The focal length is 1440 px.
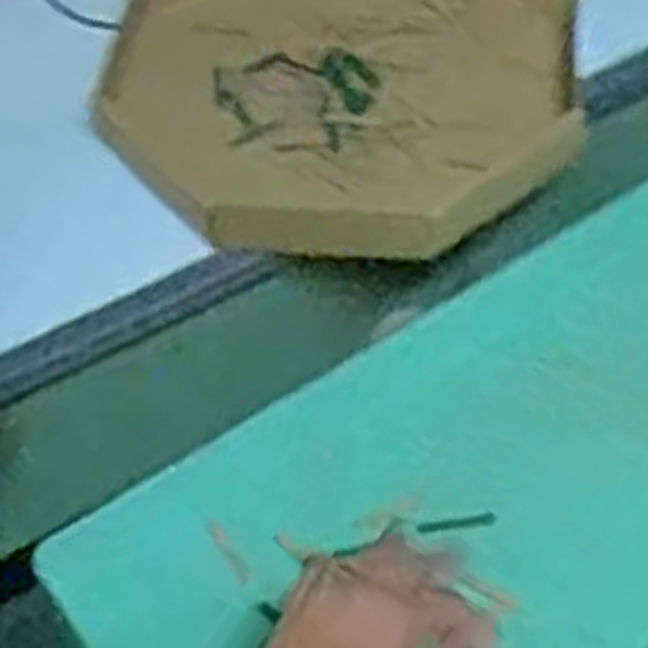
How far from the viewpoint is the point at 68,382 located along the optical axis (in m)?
0.797

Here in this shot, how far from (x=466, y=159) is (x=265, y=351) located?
187mm

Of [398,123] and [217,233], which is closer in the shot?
[217,233]

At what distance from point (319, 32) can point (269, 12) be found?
0.038 m

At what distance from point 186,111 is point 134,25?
0.065m

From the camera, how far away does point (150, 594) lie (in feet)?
2.422

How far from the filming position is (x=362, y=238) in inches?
33.81

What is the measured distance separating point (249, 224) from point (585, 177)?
25.2 centimetres

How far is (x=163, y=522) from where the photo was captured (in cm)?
73.9

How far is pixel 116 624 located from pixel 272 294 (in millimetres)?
217

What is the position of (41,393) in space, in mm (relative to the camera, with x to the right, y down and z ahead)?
(-153, 37, 787)

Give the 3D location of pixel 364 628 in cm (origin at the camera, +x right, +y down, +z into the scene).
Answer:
(1.5, 10.8, 52.2)

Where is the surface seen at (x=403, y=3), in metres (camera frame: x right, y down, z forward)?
(0.056, -0.225, 0.993)

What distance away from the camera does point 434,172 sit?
0.922 meters

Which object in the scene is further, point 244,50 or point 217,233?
point 244,50

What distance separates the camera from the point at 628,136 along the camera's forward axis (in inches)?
37.93

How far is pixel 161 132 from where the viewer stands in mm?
917

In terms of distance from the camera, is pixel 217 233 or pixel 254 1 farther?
pixel 254 1

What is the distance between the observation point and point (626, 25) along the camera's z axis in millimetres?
1246

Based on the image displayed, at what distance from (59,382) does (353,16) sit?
35.0 centimetres

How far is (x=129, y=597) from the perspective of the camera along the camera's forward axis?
0.733 metres
